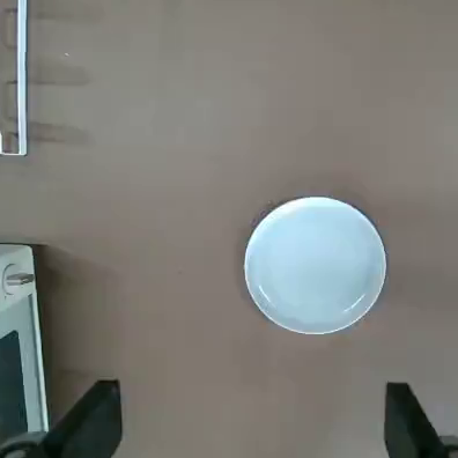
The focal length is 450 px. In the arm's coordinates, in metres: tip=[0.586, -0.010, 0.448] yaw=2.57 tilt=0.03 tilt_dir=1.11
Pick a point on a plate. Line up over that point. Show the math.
Plate: pixel (315, 257)
Where the gripper would land: (277, 229)
Gap right in the picture ~ 0.050 m
Gap up in the picture ~ -0.038 m
Picture right, in the arm's axes = (cos(yaw), sin(yaw)) = (cos(2.57), sin(2.57)) = (-0.841, 0.541)
Picture up, in the arm's axes = (-sin(yaw), cos(yaw)) = (-0.541, -0.841)
Move = gap right * picture right + gap up * picture up = 0.050 * (-0.841, 0.541) + (-0.038) * (-0.541, -0.841) = (-0.021, 0.059) m
Goal = tip + move = (0.586, -0.010) + (-0.021, 0.059) = (0.565, 0.049) m
Distance to move = sqrt((-0.021)**2 + 0.059**2) = 0.063 m
Already lined up (within 0.02 m)? 0.063 >= 0.02, so no
